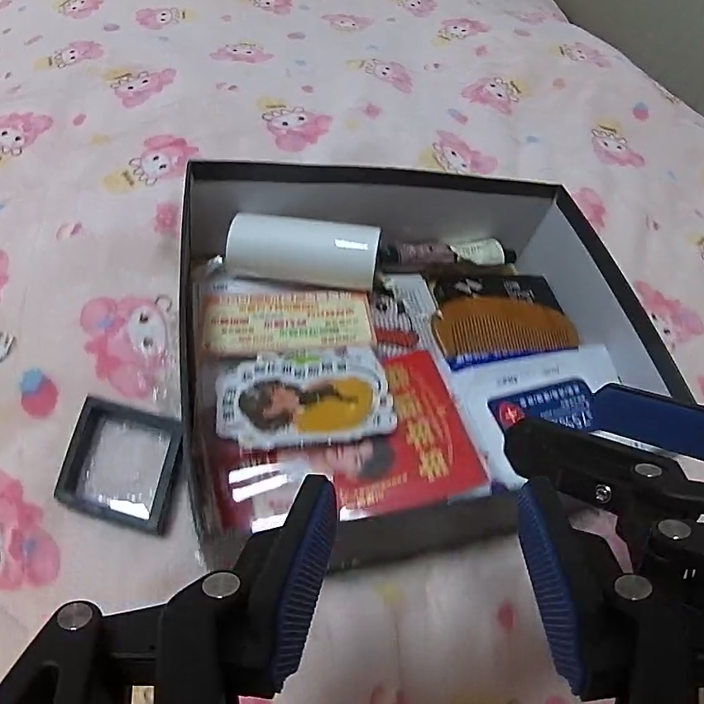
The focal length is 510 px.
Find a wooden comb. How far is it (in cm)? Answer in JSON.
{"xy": [500, 330], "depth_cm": 35.9}
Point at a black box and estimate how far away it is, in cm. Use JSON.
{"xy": [376, 185], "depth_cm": 34.6}
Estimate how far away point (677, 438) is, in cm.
16.3
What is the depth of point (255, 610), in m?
0.073
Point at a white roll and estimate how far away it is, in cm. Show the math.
Pixel: (302, 247)
Edge pixels: (297, 284), (305, 219)
Size in the image = sqrt((305 - 297)^2 + (284 - 219)^2) = 65 px
Real size ≈ 4.4 cm
Depth = focal length * real size / size in the image = 510 * 4.4 / 65 = 34.5 cm
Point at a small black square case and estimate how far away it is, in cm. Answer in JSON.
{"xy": [120, 466], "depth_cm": 26.0}
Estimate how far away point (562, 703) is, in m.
0.245
